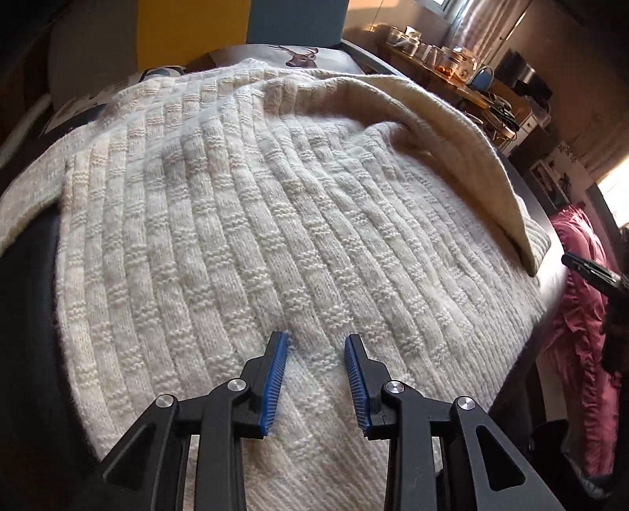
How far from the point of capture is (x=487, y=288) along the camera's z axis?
165mm

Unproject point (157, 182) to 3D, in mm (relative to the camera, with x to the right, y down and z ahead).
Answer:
(-120, -72, 149)

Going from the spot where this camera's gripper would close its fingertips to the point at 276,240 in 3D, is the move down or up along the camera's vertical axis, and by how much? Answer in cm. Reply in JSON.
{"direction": "up", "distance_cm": 5.6}

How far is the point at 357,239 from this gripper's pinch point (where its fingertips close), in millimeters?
70

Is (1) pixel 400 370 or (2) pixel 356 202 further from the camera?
(2) pixel 356 202

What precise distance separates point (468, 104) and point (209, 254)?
60.22 inches

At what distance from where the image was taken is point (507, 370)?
138mm

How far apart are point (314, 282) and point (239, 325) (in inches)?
1.93

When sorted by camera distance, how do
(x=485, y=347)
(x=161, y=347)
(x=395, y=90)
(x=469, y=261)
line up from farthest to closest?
(x=395, y=90) > (x=469, y=261) > (x=485, y=347) > (x=161, y=347)

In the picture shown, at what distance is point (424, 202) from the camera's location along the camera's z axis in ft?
0.620

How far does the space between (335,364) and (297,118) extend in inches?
8.99

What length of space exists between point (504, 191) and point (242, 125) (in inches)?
10.38

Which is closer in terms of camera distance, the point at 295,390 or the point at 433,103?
the point at 295,390

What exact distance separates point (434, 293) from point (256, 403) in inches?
5.25

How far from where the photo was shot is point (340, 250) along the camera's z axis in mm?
151

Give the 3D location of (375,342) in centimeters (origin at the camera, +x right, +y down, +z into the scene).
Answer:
(3.6, 3.9, 13.4)

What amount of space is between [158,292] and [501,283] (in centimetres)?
26.5

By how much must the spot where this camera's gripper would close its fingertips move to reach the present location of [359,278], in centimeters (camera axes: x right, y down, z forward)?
(2.9, -3.3, 1.6)

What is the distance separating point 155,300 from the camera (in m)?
0.120

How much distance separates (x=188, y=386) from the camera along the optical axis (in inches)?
4.21

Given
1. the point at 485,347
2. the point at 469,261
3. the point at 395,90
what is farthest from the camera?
the point at 395,90

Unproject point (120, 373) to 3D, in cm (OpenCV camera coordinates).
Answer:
(-11.0, 5.6, 9.8)

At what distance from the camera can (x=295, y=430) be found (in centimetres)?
10.8

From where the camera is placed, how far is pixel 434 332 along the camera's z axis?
13.8cm

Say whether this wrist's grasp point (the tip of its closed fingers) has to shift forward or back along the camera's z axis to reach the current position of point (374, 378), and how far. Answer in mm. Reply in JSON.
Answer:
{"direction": "back", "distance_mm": 42}

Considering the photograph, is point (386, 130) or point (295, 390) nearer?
point (295, 390)

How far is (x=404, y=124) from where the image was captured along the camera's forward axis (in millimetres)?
219
